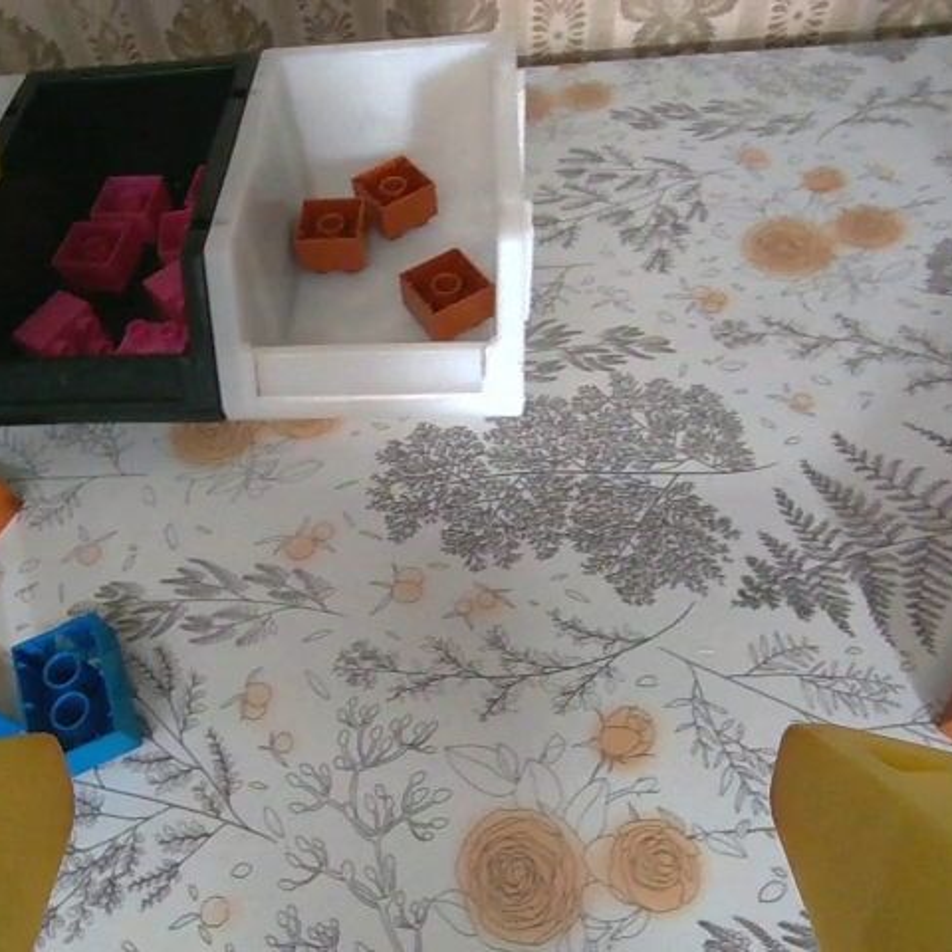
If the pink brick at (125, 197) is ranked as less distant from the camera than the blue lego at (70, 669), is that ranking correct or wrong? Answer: wrong
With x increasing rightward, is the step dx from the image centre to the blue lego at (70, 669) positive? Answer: no
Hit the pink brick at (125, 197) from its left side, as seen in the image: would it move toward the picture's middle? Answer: yes
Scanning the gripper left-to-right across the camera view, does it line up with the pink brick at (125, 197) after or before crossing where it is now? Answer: before
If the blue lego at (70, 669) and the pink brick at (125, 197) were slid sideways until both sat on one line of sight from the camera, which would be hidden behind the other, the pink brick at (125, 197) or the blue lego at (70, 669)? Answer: the pink brick
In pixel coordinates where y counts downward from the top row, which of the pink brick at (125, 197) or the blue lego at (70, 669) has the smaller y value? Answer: the pink brick
